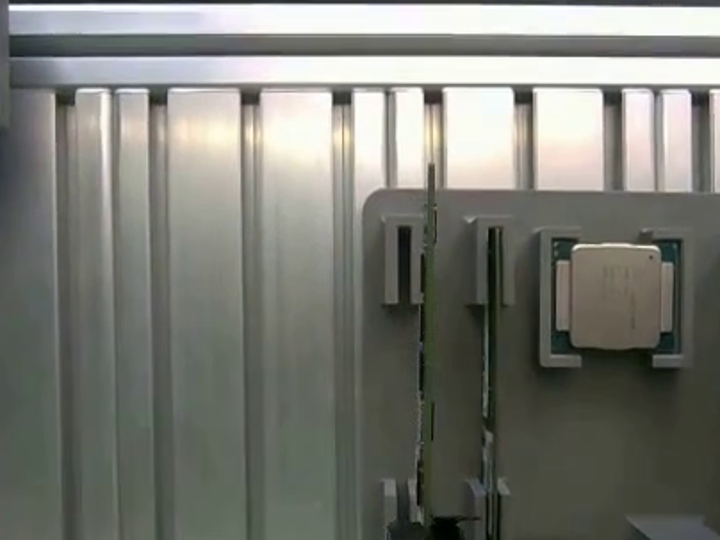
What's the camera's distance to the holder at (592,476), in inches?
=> 11.5 in.
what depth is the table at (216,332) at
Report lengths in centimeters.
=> 30.7 cm.
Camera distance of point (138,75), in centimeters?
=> 31.4 cm.
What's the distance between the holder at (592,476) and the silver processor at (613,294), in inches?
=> 3.1 in.
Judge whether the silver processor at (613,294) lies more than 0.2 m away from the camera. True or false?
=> True.
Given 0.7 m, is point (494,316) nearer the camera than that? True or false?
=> True.
